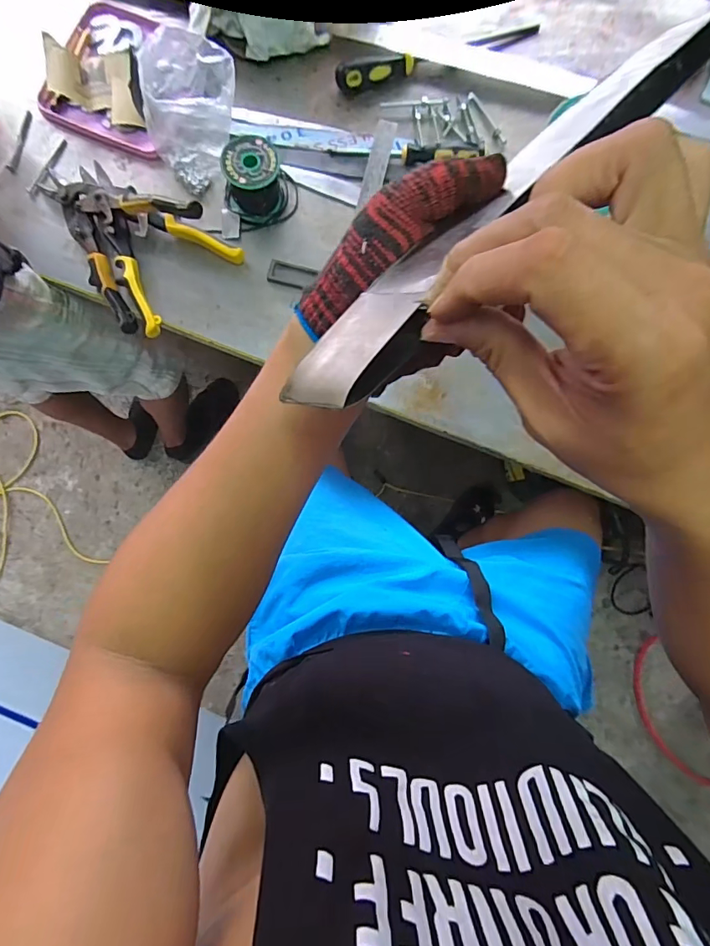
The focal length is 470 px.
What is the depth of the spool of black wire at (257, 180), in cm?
59.2
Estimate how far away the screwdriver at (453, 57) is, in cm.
64.2
